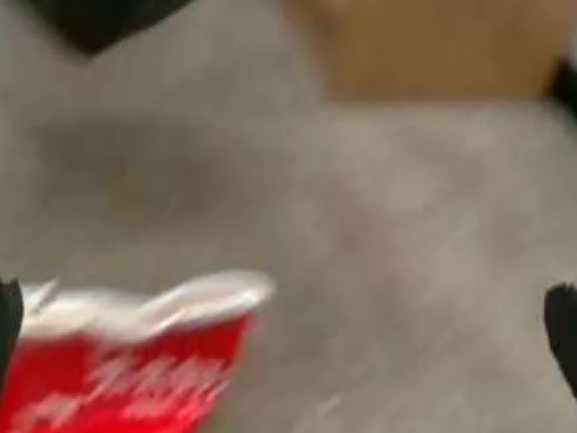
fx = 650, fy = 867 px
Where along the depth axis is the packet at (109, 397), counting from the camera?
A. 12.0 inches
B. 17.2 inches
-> A
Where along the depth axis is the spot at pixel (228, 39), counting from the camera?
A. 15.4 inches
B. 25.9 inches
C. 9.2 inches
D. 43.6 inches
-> B
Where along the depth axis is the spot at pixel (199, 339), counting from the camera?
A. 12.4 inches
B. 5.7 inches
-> A
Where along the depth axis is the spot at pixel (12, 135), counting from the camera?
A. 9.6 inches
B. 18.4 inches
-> B
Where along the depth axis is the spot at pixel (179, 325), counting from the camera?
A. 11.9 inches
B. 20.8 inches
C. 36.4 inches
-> A
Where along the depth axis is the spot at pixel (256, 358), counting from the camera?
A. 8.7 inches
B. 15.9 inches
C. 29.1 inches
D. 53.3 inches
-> B
